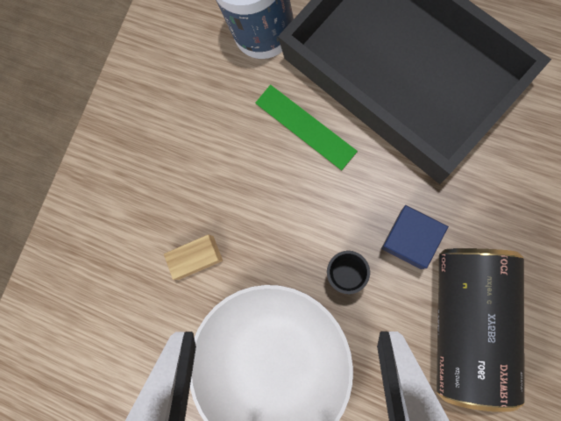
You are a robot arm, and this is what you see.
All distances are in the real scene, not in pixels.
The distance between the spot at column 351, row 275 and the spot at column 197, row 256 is 5.6 inches.
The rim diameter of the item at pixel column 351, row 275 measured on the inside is 1.2 inches.
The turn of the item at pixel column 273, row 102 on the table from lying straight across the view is 40 degrees.
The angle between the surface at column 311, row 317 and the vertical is 44 degrees.
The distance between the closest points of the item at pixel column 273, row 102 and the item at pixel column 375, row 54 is 1.0 inches.
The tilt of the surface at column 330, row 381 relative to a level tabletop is 43 degrees.
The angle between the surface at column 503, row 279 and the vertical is 73 degrees.
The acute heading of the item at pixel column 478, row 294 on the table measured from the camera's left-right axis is 87 degrees.
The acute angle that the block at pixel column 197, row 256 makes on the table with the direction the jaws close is 22 degrees.
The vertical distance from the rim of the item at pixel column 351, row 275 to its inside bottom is 1.8 inches.
